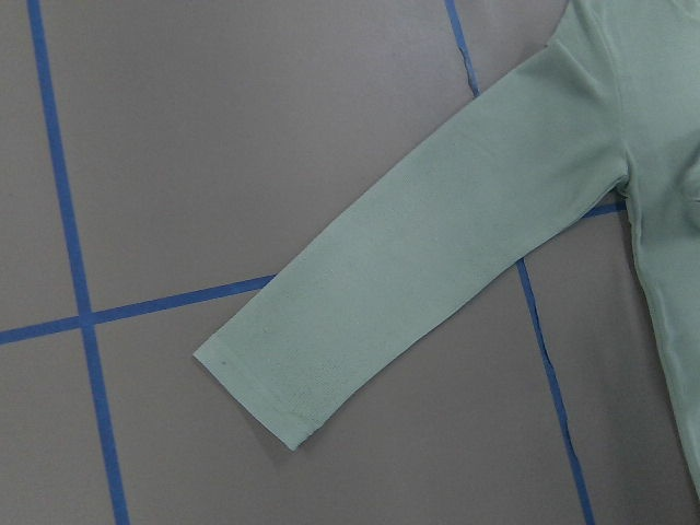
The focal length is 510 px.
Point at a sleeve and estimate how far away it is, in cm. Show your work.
Position in the image: (531, 153)
Edges: (388, 171), (489, 281)
Size in pixels = √((489 − 388)² + (281 − 171)²) = 149 px
Actual size ≈ 14.7 cm
Distance = focal length × actual size ÷ size in pixels = 510 × 14.7 ÷ 149 = 50.3 cm
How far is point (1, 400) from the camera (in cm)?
38.6
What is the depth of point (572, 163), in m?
0.547
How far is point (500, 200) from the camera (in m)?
0.518
